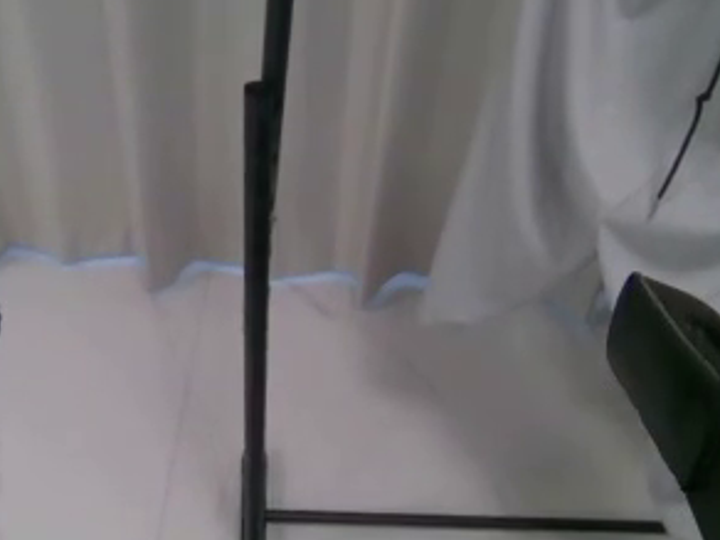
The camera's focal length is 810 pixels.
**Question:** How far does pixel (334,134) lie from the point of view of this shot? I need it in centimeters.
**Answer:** 145.3 centimeters.

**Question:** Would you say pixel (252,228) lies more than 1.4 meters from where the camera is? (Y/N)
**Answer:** N.

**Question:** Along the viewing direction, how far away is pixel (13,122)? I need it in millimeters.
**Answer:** 1404 millimeters.

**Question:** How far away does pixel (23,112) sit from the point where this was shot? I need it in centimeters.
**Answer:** 138.2 centimeters.

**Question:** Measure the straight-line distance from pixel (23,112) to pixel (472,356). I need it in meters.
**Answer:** 0.937 meters.

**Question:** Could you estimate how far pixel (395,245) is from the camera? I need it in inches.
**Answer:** 63.5 inches.

